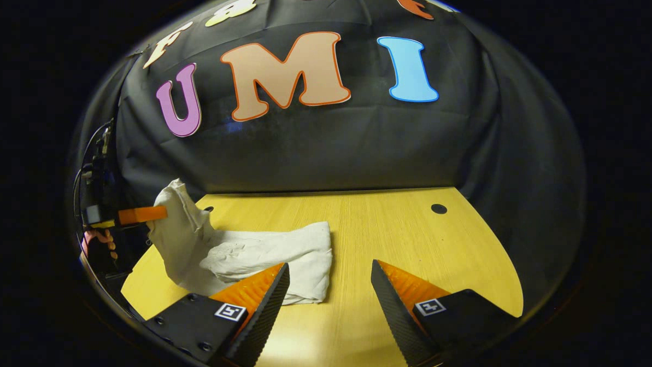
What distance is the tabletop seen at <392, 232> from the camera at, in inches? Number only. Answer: 17.1
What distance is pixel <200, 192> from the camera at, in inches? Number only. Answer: 28.7
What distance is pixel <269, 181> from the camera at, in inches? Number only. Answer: 26.1
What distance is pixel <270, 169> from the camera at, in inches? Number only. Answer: 24.7
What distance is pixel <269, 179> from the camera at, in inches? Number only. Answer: 25.8
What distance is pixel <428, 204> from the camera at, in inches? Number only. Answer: 20.2
